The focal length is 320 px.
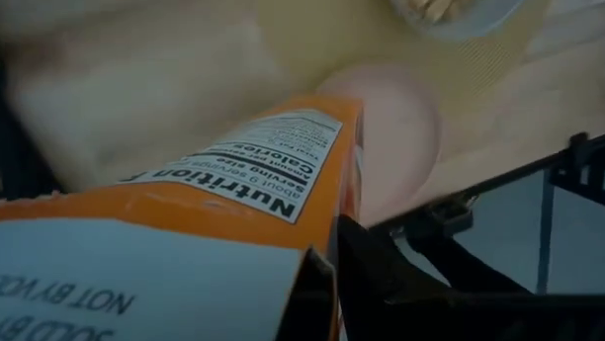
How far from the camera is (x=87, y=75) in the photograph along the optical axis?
0.312 meters

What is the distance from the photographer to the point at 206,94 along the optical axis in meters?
0.344

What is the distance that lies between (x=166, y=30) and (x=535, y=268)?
2.379 metres

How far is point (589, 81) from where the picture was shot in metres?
0.454

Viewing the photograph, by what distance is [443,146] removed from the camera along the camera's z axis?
437mm

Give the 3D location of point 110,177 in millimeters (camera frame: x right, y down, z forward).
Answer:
(-210, 8, 351)

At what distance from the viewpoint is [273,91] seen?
359 millimetres

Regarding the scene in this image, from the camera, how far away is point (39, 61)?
0.300 meters

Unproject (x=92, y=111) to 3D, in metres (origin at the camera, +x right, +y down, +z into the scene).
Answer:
(-0.212, -0.060, 0.324)

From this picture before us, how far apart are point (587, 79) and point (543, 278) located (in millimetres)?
2044

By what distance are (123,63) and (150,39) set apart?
0.120ft

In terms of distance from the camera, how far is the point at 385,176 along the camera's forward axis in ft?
1.419

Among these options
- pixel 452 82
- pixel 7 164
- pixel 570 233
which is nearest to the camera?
pixel 7 164

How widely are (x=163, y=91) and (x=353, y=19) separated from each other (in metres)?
0.216

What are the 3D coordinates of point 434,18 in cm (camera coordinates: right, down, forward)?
(13.7, -15.8, 33.0)

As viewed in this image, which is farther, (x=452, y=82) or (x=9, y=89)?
(x=452, y=82)

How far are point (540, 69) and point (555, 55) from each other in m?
0.026

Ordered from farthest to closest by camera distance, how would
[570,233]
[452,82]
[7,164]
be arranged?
[570,233] > [452,82] > [7,164]

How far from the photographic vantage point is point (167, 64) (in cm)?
32.5

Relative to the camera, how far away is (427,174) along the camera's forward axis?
446 millimetres

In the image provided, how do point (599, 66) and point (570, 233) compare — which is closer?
point (599, 66)

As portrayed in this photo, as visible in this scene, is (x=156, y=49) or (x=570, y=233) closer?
(x=156, y=49)

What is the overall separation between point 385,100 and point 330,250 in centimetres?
34.2
